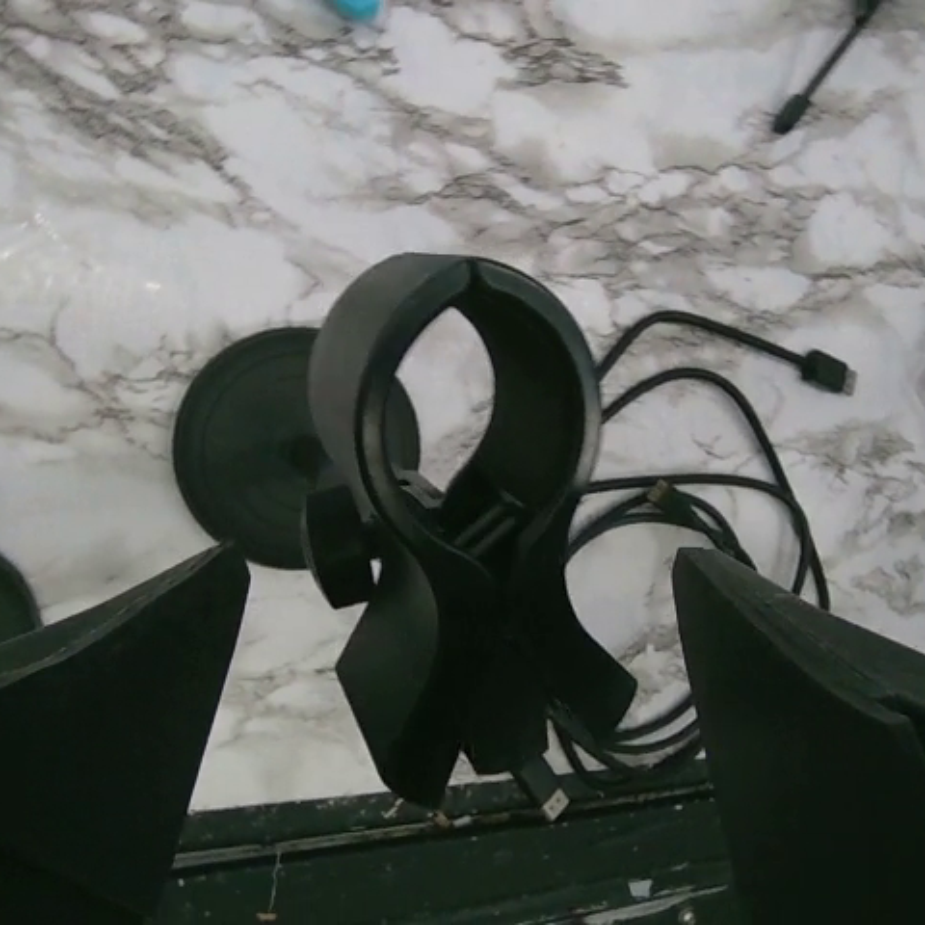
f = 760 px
**Question:** How far is the black clip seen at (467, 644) from the end of the gripper fingers, in m? Round it.
**Answer:** 0.02

